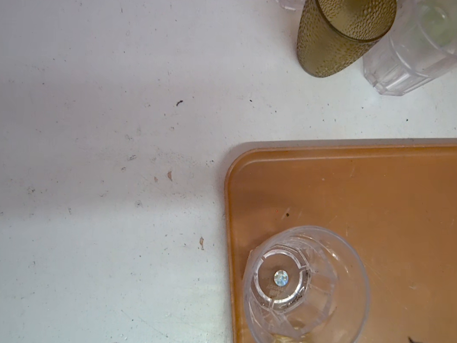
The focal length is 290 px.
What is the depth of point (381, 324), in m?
0.29
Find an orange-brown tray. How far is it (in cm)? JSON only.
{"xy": [440, 213], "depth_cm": 31.8}
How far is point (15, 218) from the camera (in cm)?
23.2
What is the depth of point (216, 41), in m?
0.28
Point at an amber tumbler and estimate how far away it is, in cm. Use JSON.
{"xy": [348, 14], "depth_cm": 23.2}
